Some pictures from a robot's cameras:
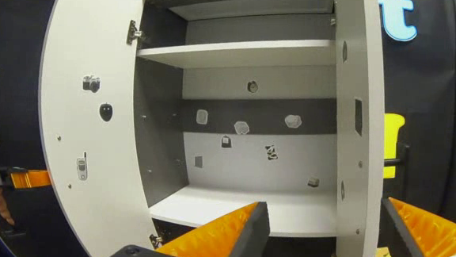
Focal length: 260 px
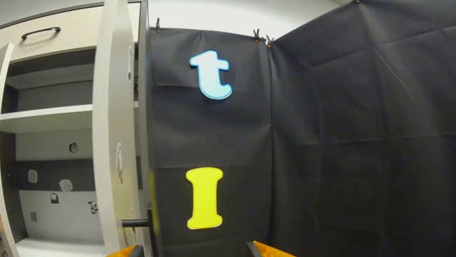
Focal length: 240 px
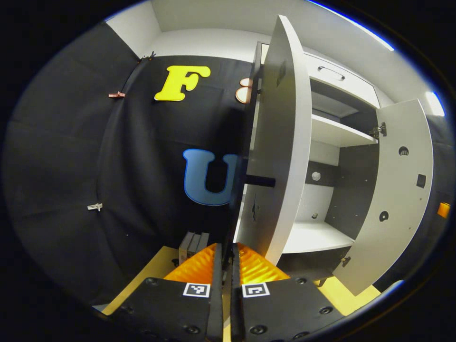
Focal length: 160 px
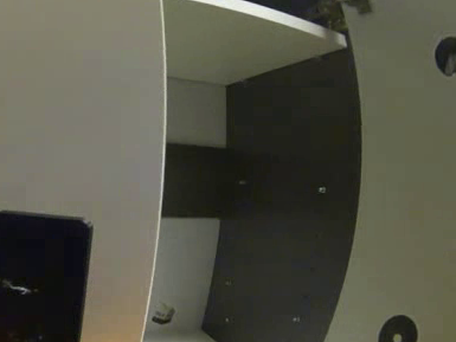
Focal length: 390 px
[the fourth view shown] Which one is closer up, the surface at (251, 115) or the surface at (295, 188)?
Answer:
The surface at (295, 188).
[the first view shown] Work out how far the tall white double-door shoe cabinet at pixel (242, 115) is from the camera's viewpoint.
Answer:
Around 80.5 centimetres.
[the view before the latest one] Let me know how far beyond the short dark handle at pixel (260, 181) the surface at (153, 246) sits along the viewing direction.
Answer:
Around 9.4 centimetres.
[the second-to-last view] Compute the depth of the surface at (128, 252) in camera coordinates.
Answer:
Around 18.6 centimetres.
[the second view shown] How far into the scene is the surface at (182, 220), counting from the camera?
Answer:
Around 89.6 centimetres.
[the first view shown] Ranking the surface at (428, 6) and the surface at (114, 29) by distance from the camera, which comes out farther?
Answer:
The surface at (428, 6).
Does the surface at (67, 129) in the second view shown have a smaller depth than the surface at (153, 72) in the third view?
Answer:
Nope.
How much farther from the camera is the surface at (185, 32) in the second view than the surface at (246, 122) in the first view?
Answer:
29.3 centimetres.
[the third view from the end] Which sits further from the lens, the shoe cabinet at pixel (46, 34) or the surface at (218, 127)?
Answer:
The surface at (218, 127).
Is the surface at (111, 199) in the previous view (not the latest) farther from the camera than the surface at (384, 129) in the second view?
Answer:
Nope.
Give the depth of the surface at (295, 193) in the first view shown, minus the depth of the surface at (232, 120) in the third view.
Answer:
61.0 centimetres.
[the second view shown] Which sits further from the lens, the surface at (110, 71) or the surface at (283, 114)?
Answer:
The surface at (283, 114).
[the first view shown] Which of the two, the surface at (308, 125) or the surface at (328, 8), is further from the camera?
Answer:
The surface at (308, 125).
